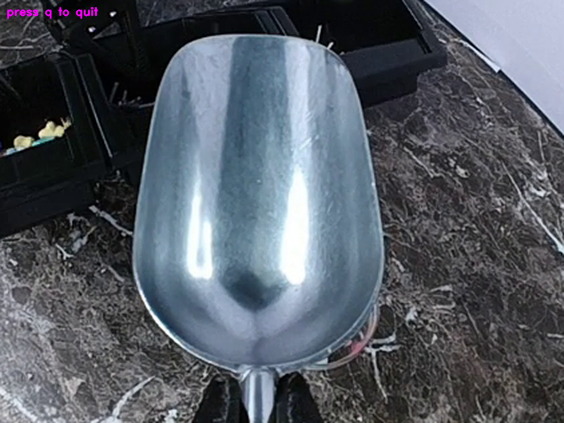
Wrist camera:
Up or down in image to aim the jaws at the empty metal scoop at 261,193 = up
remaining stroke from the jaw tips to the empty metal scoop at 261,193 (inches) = 1.5
